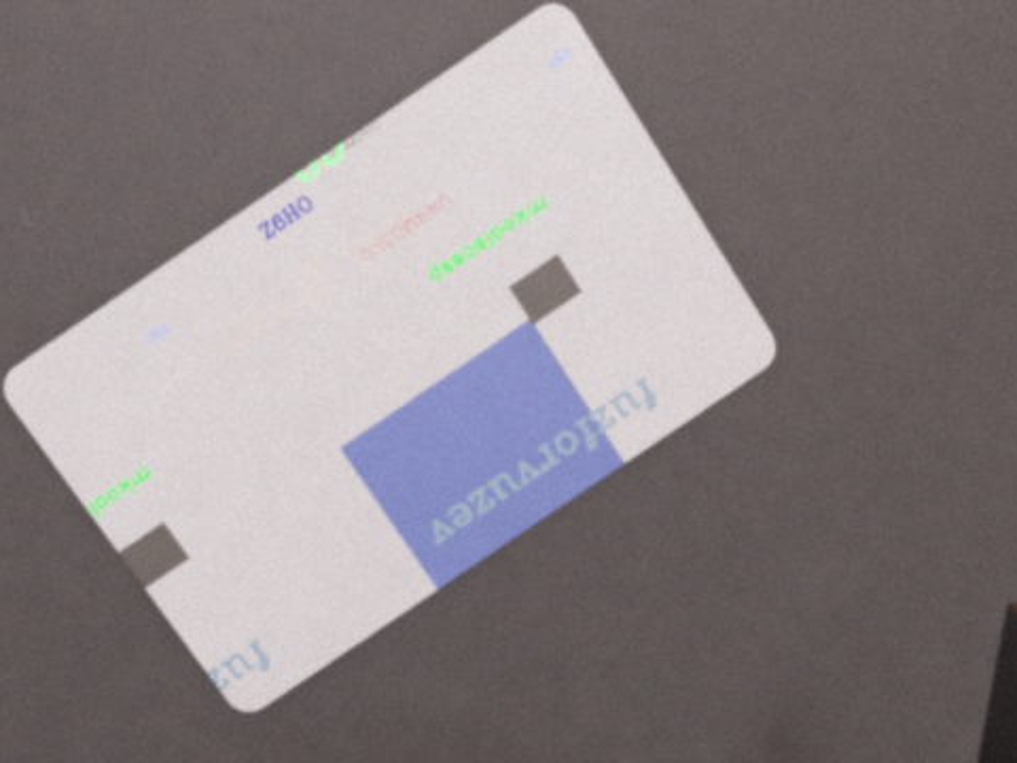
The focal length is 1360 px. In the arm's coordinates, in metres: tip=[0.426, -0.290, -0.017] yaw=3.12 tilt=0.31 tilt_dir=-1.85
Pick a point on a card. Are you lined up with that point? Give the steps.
Card: at (395, 361)
Where the gripper would land: (345, 565)
Offset right in the picture ≈ 0.006 m
Offset up in the picture ≈ 0.026 m
Picture right, in the arm's axes = (cos(yaw), sin(yaw)) = (cos(3.12), sin(3.12)) = (-1.000, 0.022)
Picture up, in the arm's axes = (-sin(yaw), cos(yaw)) = (-0.022, -1.000)
Move = offset right × picture right + offset up × picture up = 0.006 × (-1.000, 0.022) + 0.026 × (-0.022, -1.000) = (-0.007, -0.026) m
Target = tip + move = (0.426, -0.290) + (-0.007, -0.026) = (0.419, -0.316) m
Distance to move = √((-0.007)² + (-0.026)²) = 0.027 m
Lined up (within 0.02 m)? 0.027 ≥ 0.02, so no
